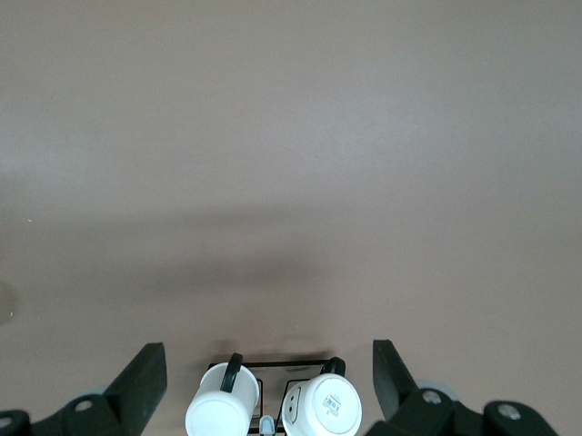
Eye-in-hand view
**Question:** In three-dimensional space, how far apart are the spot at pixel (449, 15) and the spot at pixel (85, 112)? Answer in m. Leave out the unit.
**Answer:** 0.589

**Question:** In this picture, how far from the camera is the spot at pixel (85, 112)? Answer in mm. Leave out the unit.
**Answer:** 558

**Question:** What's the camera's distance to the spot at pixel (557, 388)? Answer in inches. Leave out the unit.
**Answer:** 24.3

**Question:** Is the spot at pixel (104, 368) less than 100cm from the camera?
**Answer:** Yes

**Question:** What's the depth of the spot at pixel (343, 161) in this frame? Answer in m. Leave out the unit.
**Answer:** 0.565

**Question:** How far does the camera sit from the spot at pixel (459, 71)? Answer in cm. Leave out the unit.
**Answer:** 54.3

